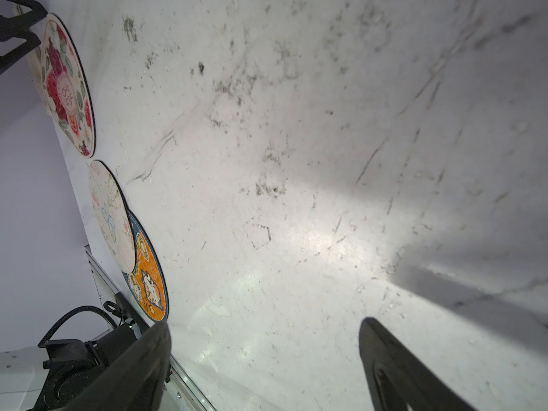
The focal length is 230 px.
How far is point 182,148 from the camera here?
0.614 feet

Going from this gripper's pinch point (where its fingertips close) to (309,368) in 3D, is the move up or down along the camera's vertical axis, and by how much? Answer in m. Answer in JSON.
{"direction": "down", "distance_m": 0.058}

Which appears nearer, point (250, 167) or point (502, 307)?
point (502, 307)

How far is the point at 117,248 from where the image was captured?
0.369m

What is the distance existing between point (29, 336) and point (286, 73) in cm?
85.0

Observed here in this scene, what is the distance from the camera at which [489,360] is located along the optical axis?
0.318 feet

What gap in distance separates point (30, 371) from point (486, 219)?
0.489 meters

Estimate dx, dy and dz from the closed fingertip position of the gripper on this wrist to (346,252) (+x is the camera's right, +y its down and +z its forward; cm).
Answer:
(4.1, -2.6, 2.7)

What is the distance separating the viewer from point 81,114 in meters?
0.317

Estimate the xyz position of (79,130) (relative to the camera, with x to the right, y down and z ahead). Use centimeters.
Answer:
(-30.6, -10.9, 34.4)

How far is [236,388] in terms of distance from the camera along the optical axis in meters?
0.246

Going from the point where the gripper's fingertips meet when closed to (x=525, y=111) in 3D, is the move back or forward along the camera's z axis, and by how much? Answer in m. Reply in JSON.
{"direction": "back", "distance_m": 0.023}

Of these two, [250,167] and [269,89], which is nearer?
[269,89]

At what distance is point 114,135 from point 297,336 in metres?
0.283

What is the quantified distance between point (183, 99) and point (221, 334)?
206mm

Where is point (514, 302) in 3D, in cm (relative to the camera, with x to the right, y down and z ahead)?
(8.6, 3.2, 8.7)

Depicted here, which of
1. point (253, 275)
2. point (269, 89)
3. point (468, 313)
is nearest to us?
point (468, 313)

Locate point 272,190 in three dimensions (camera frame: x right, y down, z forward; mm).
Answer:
(-2, -8, 141)

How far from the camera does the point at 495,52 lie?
7.3 cm

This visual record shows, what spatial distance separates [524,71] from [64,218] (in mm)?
749

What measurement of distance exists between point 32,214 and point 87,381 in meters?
0.380

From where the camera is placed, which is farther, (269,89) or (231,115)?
(231,115)

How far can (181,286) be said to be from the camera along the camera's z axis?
0.860 ft

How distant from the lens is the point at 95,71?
0.249m

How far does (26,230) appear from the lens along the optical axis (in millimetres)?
493

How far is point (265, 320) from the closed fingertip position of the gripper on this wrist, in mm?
92

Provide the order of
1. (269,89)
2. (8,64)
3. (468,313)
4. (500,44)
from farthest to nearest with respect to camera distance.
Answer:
(8,64), (269,89), (468,313), (500,44)
